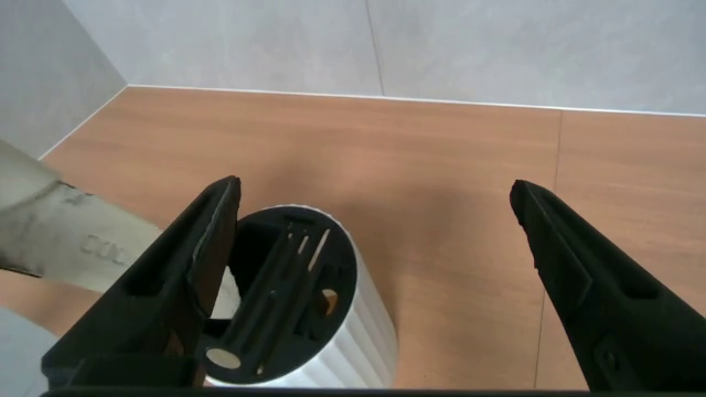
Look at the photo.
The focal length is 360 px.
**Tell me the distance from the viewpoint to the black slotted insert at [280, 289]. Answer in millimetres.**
275 millimetres

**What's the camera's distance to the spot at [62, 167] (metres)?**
0.879 metres

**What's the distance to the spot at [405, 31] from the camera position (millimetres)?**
608 millimetres

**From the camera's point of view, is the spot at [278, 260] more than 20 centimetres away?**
yes

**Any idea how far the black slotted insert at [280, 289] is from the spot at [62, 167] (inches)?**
35.4 inches

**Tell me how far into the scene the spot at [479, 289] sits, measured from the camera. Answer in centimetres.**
46.1 centimetres

